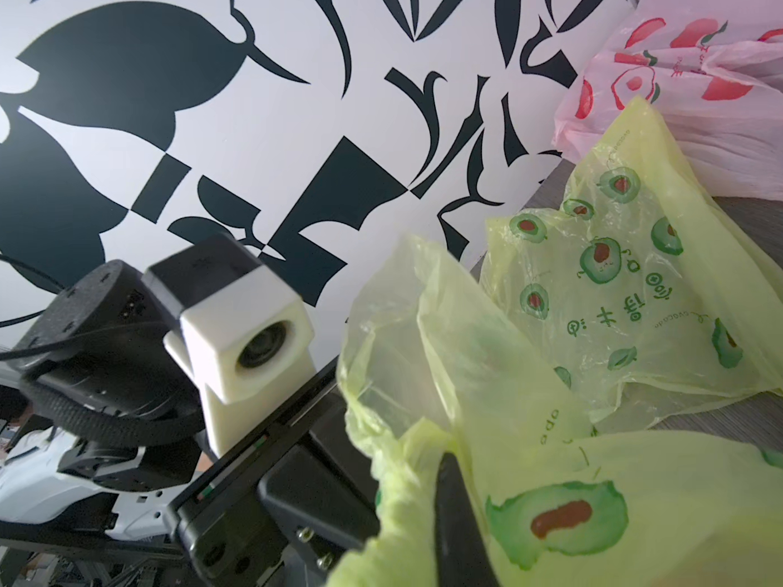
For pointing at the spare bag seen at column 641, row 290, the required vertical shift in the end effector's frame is down.
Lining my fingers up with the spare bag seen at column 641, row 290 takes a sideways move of 0.217 meters right.
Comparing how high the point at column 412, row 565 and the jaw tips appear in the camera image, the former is lower.
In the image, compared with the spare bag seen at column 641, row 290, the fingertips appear lower.
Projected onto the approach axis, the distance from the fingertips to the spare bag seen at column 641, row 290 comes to 0.297 meters.
